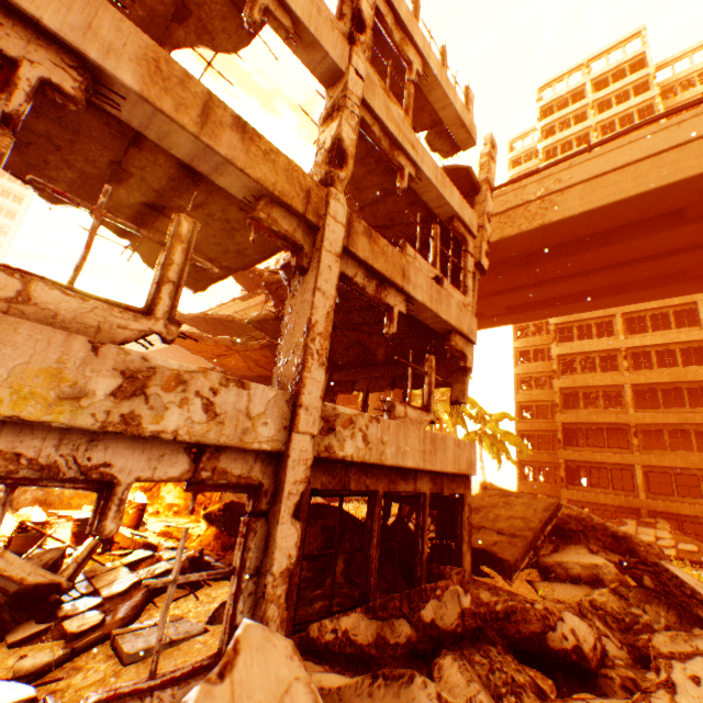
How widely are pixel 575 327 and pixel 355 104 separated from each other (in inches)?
1275

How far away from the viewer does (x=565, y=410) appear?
2991 cm

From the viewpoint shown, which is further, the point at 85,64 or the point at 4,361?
the point at 85,64

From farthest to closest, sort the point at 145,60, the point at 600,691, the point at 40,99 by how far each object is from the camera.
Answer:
the point at 600,691
the point at 40,99
the point at 145,60

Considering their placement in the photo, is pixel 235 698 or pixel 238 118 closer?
pixel 235 698

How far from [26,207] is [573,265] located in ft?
252

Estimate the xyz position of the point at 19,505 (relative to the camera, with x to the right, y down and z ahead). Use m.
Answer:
(-10.89, 5.06, 11.52)

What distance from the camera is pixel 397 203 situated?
869cm

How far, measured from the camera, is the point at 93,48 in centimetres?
304

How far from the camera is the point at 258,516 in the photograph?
3770 mm

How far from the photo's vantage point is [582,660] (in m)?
4.50

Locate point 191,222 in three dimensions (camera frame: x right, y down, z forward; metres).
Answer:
(-1.65, -1.33, 3.63)

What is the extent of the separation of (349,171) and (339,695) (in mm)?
6150

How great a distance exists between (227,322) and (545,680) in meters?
16.5

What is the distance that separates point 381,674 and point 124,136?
19.3 feet

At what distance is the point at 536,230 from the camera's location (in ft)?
59.3

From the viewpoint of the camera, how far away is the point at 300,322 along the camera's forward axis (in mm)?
4539

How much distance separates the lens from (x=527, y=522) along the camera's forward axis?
30.7 feet

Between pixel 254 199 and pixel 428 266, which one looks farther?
pixel 428 266

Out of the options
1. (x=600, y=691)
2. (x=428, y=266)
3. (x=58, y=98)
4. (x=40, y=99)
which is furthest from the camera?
(x=428, y=266)

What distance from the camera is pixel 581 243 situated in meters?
19.5

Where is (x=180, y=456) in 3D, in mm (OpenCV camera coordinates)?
(-1576, 968, 3242)

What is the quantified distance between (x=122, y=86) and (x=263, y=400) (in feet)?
10.6
